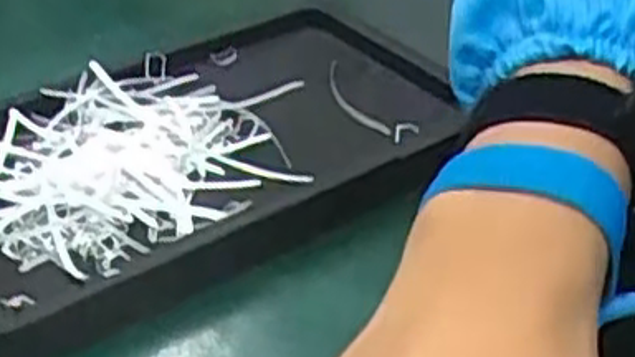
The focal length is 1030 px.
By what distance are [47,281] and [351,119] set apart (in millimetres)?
168

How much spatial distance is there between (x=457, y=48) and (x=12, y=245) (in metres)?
0.19

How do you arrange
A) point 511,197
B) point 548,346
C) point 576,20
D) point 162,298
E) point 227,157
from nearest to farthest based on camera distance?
1. point 548,346
2. point 511,197
3. point 576,20
4. point 162,298
5. point 227,157

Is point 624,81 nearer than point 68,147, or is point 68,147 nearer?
point 624,81

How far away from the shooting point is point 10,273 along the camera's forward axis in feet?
1.32

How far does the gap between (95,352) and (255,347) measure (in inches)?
2.31

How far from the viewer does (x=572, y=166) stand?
296mm

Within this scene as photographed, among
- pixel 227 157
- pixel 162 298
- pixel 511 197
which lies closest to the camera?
pixel 511 197

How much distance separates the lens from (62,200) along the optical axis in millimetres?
422

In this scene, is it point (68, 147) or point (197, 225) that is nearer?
point (197, 225)

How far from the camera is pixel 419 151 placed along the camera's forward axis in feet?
1.45

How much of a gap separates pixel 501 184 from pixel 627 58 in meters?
0.07

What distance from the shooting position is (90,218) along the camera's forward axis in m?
0.42

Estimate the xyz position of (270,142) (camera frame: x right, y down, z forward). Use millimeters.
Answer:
(-21, -16, 461)

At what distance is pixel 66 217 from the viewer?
421 millimetres

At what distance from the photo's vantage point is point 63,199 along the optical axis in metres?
0.42

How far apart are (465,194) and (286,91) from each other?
22.0cm

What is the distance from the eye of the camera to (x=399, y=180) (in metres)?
0.43

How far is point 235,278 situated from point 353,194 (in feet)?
0.21

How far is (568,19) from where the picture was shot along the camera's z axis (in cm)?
33.3

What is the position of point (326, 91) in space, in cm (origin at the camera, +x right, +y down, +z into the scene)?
(0.5, -4.3, 51.5)

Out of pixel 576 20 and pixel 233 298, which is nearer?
pixel 576 20

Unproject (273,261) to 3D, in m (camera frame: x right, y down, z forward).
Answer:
(-0.017, 0.033, 0.410)
